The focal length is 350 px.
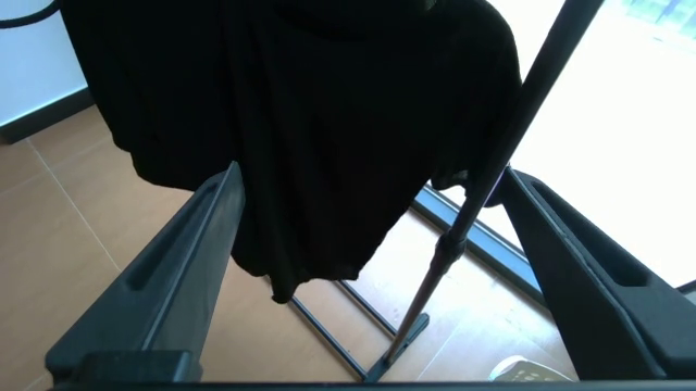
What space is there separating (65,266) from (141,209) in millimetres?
298

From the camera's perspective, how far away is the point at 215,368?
104.7cm

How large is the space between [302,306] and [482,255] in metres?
0.66

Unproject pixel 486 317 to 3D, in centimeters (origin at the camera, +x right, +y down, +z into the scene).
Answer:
(46.0, 39.9, 116.2)

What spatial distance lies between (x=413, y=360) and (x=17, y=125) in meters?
1.80

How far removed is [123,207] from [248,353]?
0.73 meters

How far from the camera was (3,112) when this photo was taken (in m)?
1.39

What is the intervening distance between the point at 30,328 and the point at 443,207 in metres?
1.42

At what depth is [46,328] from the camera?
1067mm

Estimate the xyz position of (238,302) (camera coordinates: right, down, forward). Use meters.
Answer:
(-0.360, 0.345, 1.150)

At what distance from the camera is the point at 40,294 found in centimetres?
111.8

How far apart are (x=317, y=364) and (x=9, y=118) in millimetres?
1586

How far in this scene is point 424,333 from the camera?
113.0 centimetres

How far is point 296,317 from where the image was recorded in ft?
3.70

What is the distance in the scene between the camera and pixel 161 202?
4.329ft

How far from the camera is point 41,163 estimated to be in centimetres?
138.6

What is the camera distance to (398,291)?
1.20m

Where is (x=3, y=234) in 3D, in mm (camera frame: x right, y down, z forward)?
(-1227, 128, 1223)
